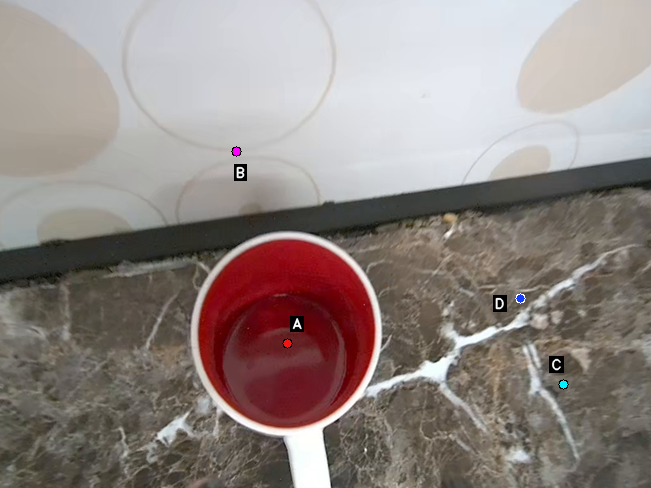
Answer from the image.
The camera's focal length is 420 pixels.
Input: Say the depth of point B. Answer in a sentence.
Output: Looking through the camera, point B is about 26.5 cm away.
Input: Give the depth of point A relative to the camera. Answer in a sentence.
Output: Along the camera's viewing axis, point A is 25.8 cm out.
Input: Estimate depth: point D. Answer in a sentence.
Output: Looking through the camera, point D is about 29.1 cm away.
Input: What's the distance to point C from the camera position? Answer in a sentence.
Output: Relative to the camera, point C sits at a depth of 27.0 cm.
